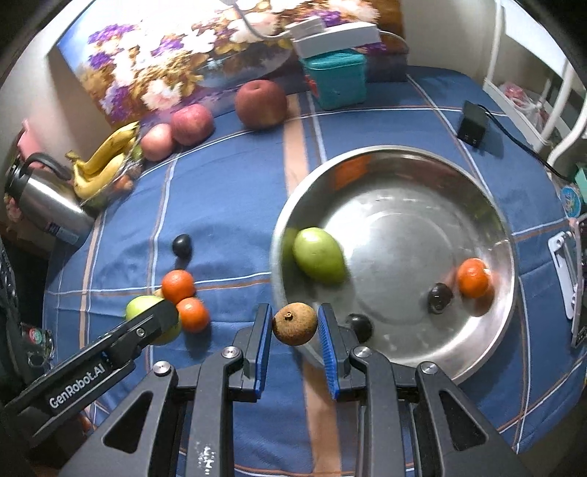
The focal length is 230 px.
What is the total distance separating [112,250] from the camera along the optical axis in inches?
11.56

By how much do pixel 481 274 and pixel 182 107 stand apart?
485 millimetres

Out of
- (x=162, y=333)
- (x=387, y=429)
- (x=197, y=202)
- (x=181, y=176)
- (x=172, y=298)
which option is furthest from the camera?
(x=181, y=176)

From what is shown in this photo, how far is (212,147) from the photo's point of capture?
30.1 cm

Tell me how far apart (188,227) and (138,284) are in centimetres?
11.1

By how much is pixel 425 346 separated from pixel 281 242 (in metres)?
0.156

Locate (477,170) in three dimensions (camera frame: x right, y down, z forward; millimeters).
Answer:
(229, -102, 194)

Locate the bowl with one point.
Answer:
(508, 257)

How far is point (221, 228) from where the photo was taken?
0.793 ft

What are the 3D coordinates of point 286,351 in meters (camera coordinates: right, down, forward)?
(-0.005, 0.088, 0.185)

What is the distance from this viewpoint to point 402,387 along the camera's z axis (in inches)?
2.42

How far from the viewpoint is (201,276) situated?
23.0 centimetres

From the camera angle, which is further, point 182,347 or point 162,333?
point 182,347

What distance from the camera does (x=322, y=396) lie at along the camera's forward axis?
0.538ft

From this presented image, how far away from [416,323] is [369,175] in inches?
5.89

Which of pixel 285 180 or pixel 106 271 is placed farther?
pixel 106 271

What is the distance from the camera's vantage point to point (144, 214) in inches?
11.59

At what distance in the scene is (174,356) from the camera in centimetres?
20.7
